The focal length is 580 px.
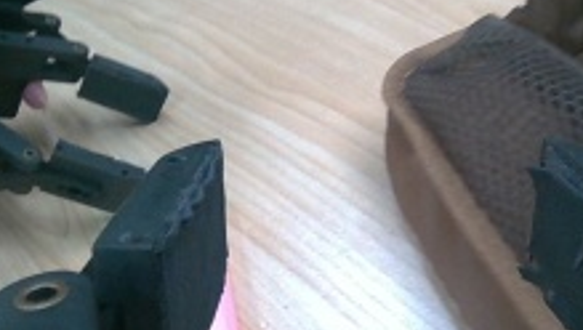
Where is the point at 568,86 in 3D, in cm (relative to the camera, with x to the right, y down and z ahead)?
(8.2, -2.3, 16.6)

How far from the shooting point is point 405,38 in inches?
12.17

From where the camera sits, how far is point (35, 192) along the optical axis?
28.8cm

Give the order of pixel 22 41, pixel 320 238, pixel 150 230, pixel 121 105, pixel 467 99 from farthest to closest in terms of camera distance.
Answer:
pixel 121 105, pixel 22 41, pixel 320 238, pixel 467 99, pixel 150 230

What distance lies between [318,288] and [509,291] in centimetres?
8.0

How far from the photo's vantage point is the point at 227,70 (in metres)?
0.33

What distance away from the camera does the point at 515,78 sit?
0.589ft

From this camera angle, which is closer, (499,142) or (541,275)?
(541,275)

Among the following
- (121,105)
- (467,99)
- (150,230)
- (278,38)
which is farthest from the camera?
(278,38)

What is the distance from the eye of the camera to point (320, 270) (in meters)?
0.22

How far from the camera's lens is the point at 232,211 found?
24.9 cm

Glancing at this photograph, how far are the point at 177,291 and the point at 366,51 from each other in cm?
25.3

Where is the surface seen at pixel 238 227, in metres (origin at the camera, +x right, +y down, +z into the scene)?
(-0.021, 0.026, 0.241)

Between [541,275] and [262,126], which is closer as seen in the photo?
[541,275]

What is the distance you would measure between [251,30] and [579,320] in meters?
0.30

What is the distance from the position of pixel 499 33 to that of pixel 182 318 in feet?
0.54

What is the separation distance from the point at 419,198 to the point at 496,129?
0.04m

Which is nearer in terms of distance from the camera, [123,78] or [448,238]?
[448,238]

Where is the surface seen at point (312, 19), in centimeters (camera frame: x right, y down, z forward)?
(1.3, -8.7, 34.5)

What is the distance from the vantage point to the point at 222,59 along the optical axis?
336 millimetres

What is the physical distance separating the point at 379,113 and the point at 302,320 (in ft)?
0.36

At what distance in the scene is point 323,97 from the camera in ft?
0.95

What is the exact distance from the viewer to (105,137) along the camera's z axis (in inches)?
12.16
